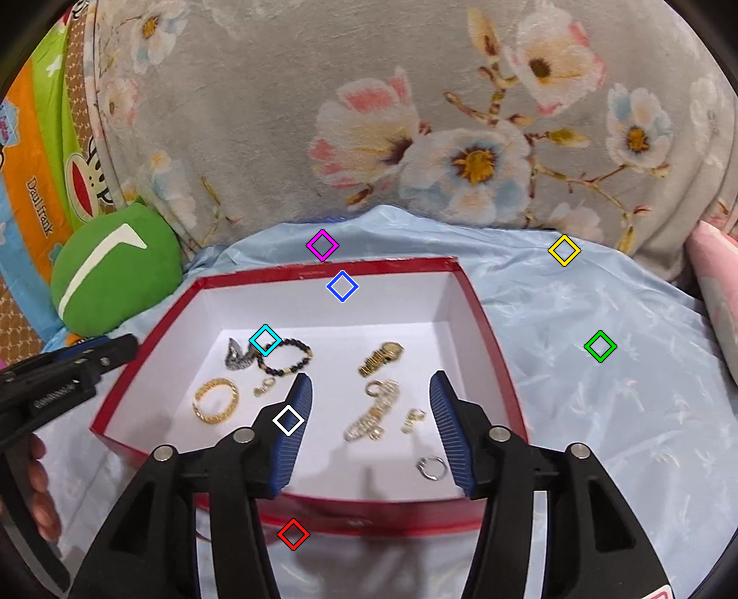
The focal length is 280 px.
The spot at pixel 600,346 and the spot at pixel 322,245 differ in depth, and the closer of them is the spot at pixel 600,346.
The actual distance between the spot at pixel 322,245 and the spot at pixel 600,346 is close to 0.43 m.
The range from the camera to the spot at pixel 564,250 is 0.40 m.
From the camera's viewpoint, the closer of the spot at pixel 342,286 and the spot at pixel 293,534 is the spot at pixel 293,534.
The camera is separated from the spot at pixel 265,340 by 0.35 m.
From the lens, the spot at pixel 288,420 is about 0.09 m away.
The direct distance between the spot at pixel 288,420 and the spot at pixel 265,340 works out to 0.28 m.
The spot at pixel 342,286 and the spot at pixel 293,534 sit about 0.26 m from each other.
